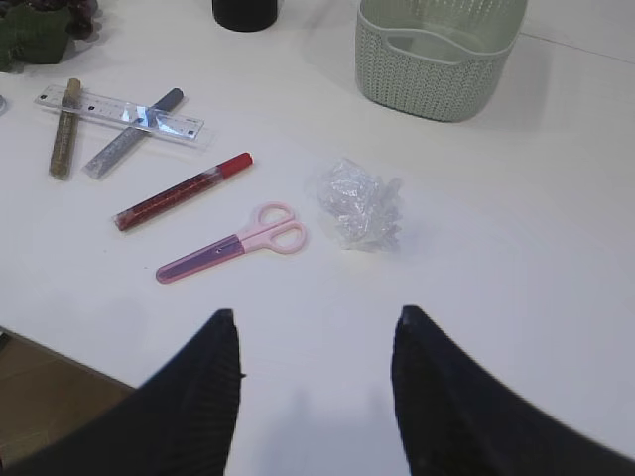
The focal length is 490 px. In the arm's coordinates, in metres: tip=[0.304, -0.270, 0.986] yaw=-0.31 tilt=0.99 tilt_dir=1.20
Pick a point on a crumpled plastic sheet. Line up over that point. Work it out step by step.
Crumpled plastic sheet: pixel (359, 203)
Going straight down, the gripper lands at: (277, 448)
Gap right in the image ≈ 0.061 m
Gap up in the image ≈ 0.179 m
Image right, in the arm's axes = (cos(yaw), sin(yaw)) = (cos(-0.31), sin(-0.31)) = (0.952, -0.305)
Image up, in the arm's axes = (-sin(yaw), cos(yaw)) = (0.305, 0.952)
Move = gap right * image right + gap up * image up = 0.061 * (0.952, -0.305) + 0.179 * (0.305, 0.952) = (0.113, 0.152) m
Goal = tip + move = (0.304, -0.270) + (0.113, 0.152) = (0.417, -0.118) m
Length of the move = sqrt(0.113^2 + 0.152^2) = 0.189 m
Already lined up (within 0.02 m)? 0.189 >= 0.02, so no
